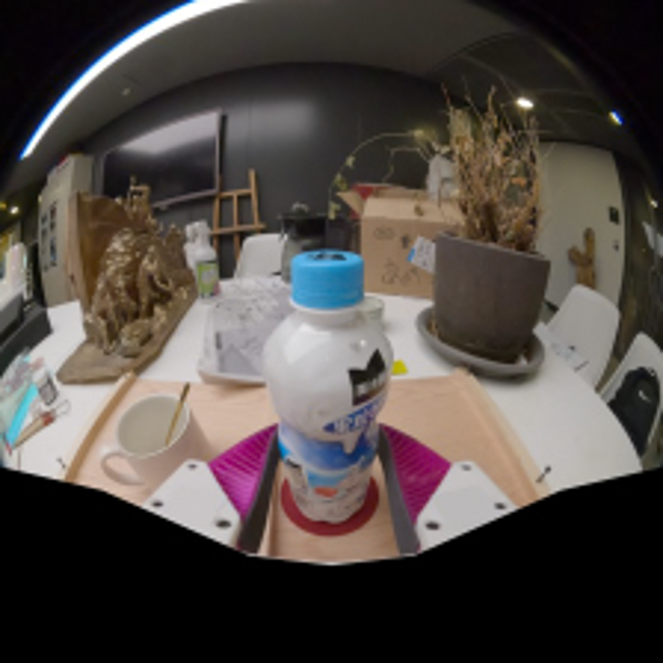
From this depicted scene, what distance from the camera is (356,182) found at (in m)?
2.099

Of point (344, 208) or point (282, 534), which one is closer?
point (282, 534)

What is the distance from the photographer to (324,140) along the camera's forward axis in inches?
74.28

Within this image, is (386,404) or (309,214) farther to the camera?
(309,214)

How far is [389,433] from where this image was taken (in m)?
0.135

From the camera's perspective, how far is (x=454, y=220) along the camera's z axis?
1.890 feet

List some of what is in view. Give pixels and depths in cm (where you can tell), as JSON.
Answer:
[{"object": "clear box", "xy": [244, 321]}, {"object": "cardboard box", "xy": [401, 232], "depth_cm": 62.9}, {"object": "round white table", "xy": [563, 415]}, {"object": "cup", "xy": [152, 433], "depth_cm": 20.5}, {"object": "large grey pot", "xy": [489, 291], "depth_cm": 31.8}, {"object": "wooden tray", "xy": [445, 415], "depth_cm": 29.1}]

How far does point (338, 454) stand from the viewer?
0.112 m

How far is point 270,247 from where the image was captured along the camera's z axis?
5.238ft

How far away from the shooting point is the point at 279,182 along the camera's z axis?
78.95 inches

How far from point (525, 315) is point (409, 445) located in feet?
1.085

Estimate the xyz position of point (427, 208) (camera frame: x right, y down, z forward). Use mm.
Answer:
(255, -327, 610)

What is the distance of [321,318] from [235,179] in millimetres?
2433

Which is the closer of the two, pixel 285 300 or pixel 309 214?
pixel 285 300

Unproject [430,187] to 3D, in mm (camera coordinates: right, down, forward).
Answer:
(809, -1179, 1800)

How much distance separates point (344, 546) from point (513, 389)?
33.5cm

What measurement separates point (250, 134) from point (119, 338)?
7.565 ft

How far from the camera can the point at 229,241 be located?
2166mm
